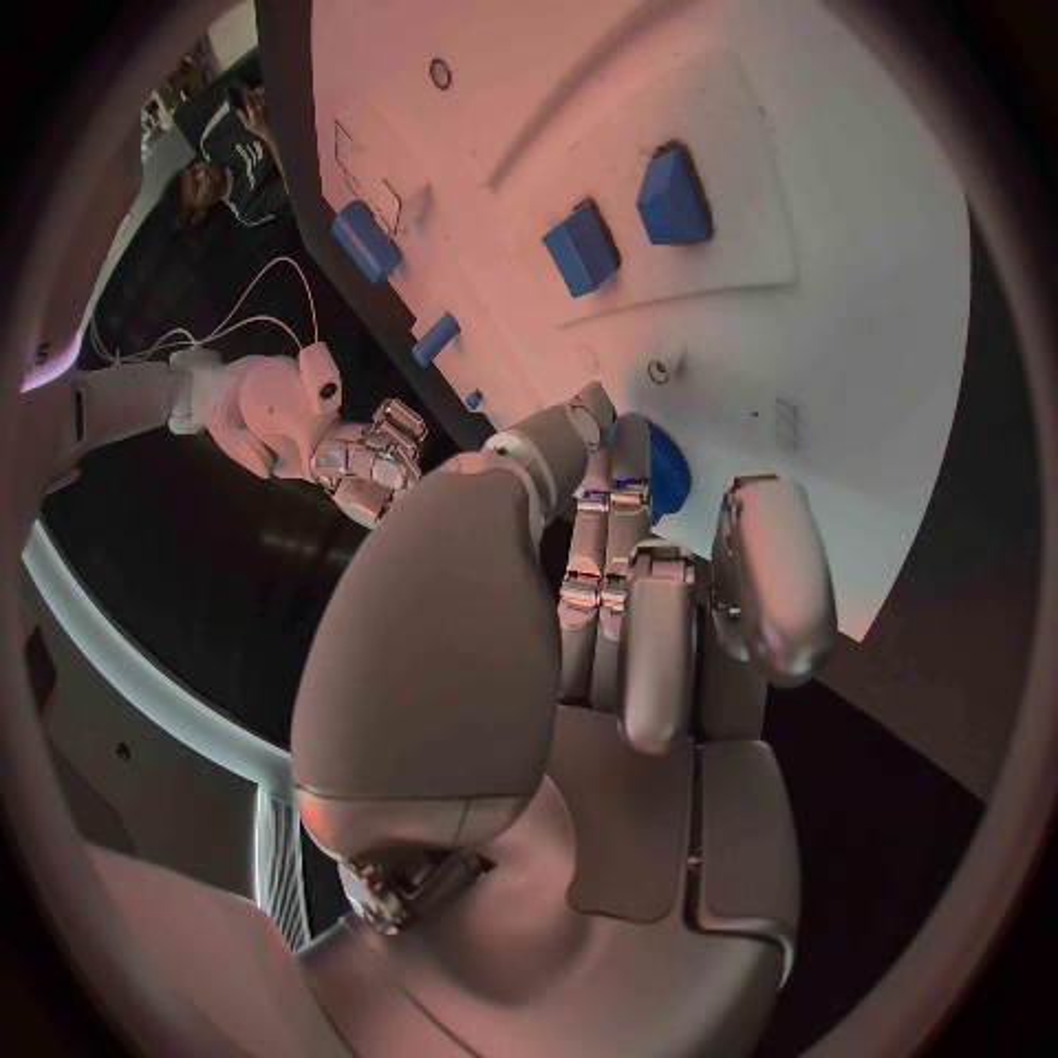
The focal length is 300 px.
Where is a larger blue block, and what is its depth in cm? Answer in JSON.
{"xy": [358, 232], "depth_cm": 16.9}
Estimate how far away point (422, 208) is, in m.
0.141
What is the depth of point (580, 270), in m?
0.085
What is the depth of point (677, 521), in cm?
20.4
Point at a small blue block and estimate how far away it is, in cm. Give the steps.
Location: (583, 247)
Opposite edges: (567, 219), (600, 284)
Size in pixels = sqrt((600 - 567)**2 + (284 - 219)**2) = 73 px
Actual size ~ 2.1 cm
Distance from the camera = focal length * actual size / size in pixels = 300 * 2.1 / 73 = 8.6 cm
